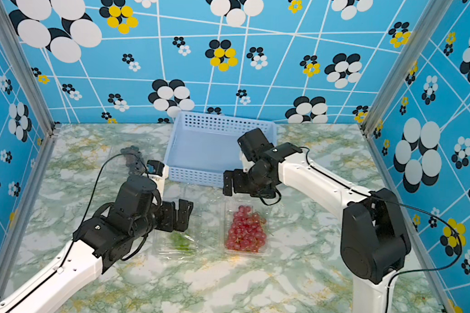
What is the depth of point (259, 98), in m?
1.186
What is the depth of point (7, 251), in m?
0.984
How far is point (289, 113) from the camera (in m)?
1.234
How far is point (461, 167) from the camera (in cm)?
84.9
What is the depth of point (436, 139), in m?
0.930
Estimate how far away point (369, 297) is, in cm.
57.5
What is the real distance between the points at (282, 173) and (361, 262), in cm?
21.5
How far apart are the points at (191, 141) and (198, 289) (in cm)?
51.5
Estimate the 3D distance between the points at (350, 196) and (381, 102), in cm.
75.7
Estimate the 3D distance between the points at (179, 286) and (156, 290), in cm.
6.1
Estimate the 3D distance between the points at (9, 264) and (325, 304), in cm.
85.0
